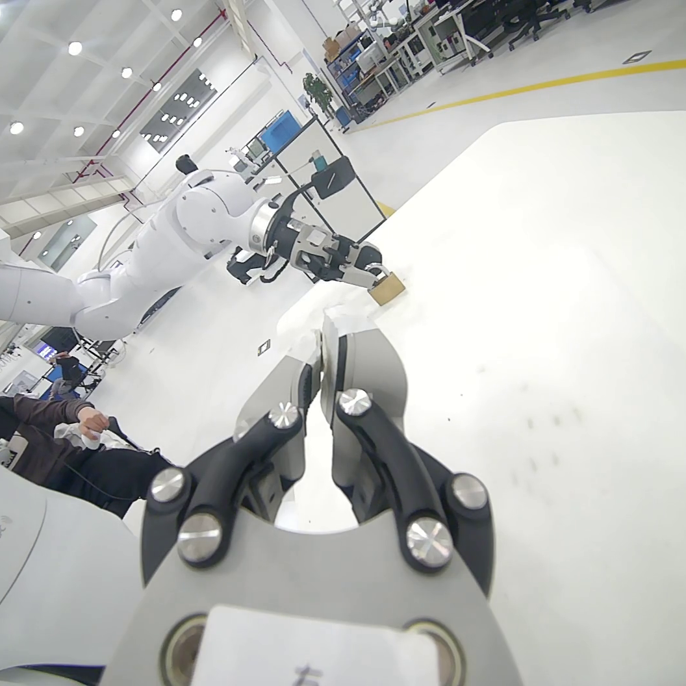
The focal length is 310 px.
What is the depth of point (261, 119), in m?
5.941
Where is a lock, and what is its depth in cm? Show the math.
Position in the image: (390, 286)
Edges: (369, 293), (391, 271)
Size in pixels = sqrt((391 - 369)**2 + (293 - 271)**2) = 31 px
Real size ~ 4.3 cm
Depth = focal length * real size / size in pixels = 310 * 4.3 / 31 = 43.0 cm
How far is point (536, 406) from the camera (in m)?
0.222
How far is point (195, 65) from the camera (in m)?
5.504
